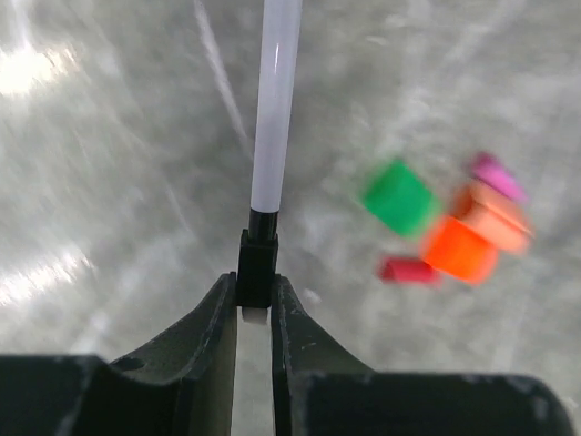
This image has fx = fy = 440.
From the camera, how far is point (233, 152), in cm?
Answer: 18.1
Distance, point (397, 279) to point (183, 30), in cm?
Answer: 15.1
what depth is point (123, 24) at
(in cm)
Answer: 15.4
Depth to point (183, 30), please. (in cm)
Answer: 16.1
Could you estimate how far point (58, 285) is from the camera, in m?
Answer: 0.173
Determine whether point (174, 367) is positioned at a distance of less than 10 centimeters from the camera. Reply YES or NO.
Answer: YES
